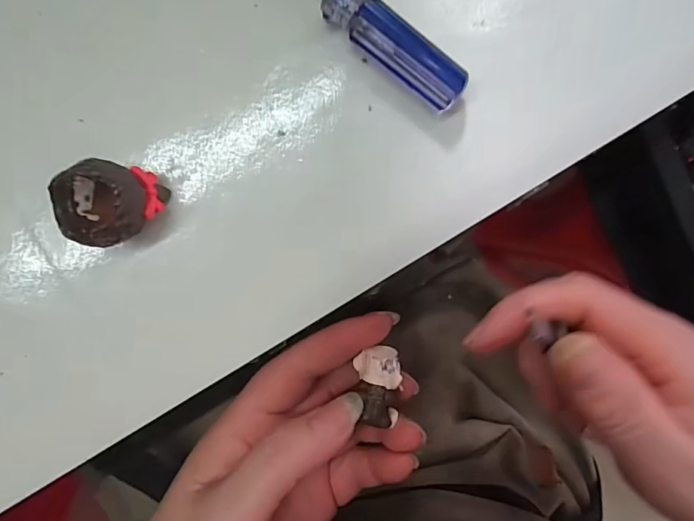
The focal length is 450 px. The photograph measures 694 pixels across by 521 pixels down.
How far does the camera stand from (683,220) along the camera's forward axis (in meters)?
0.35

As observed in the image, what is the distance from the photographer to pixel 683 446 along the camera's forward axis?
0.14 m

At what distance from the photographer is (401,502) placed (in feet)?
0.79

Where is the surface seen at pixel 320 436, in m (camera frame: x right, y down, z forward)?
(-0.009, 0.063, 0.163)

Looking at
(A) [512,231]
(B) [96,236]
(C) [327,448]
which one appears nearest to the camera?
(B) [96,236]

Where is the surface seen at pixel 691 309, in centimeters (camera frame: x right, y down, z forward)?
(30.4, 4.3, 38.4)

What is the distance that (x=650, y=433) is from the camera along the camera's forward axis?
0.452 feet

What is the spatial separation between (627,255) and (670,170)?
0.12m

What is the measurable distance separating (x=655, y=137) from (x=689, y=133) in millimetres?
101

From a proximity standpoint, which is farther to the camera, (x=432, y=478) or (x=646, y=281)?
(x=646, y=281)

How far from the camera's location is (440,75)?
14.1 cm

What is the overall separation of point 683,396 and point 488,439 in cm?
16.2

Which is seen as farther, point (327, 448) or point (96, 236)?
point (327, 448)

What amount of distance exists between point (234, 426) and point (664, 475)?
15.3 centimetres

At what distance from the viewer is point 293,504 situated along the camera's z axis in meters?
0.20

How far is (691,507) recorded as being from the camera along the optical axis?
14.0cm

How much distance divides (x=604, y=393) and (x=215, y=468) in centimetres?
14.2

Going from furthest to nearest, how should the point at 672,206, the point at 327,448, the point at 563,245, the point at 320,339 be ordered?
the point at 563,245, the point at 672,206, the point at 320,339, the point at 327,448

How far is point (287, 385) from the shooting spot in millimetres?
186

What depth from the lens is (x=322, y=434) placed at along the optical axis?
0.16 m

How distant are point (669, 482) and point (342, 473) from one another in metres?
0.13

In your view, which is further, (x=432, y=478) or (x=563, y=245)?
(x=563, y=245)

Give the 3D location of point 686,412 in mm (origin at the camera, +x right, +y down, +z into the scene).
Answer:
(108, 48, 139)
